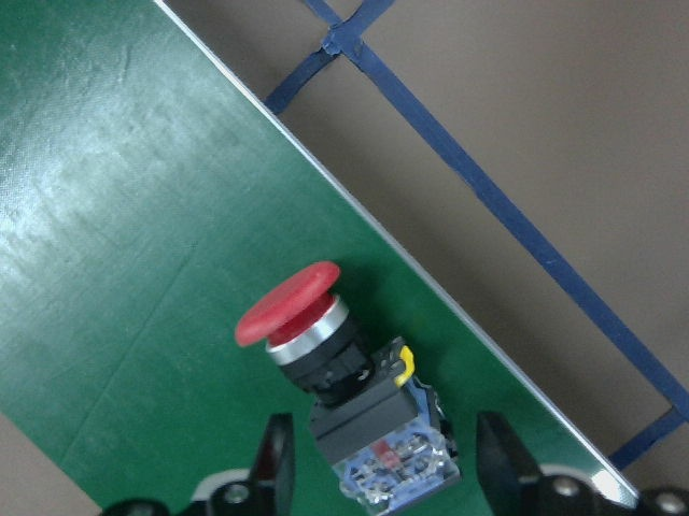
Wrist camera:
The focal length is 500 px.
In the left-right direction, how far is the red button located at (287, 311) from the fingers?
Laterally, the red button located at (287, 311) lies away from the gripper tips by 3.0 cm left.
